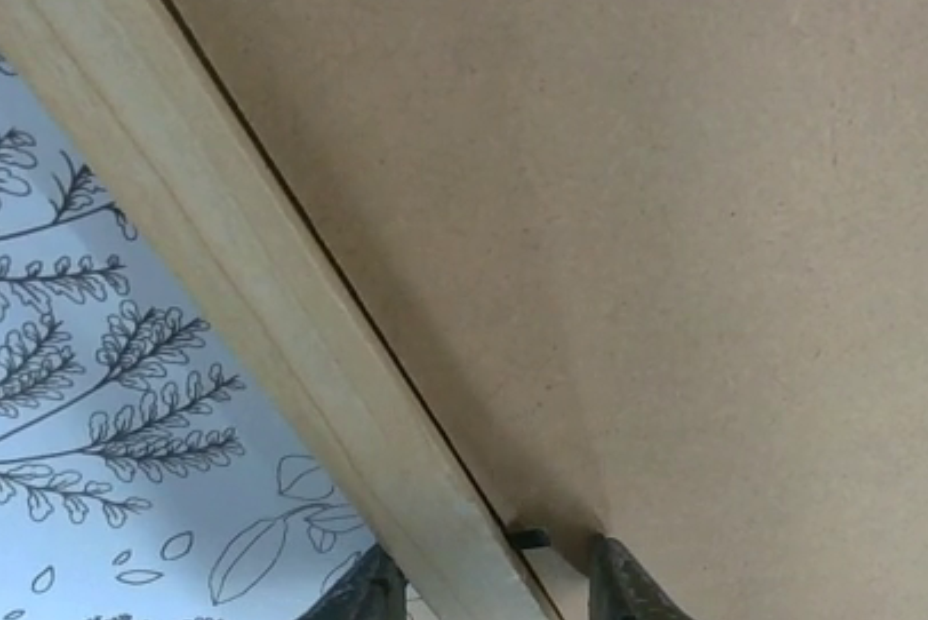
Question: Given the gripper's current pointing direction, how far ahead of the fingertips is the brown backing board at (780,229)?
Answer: Roughly 0.023 metres.

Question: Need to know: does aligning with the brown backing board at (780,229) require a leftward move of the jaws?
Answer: no

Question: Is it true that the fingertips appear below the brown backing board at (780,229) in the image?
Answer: Yes.

